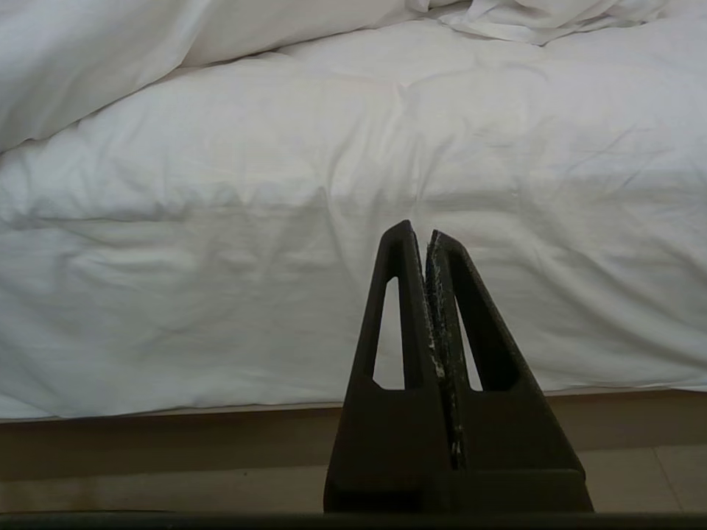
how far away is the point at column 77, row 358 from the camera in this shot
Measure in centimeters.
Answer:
about 45.1 cm
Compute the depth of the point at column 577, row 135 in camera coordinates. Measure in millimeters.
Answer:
about 346 mm
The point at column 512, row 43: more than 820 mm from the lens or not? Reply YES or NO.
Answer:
NO
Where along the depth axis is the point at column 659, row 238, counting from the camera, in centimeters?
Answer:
about 35.2 cm
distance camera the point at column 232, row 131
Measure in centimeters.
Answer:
about 38.2 cm
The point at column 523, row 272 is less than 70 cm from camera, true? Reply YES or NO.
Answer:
YES
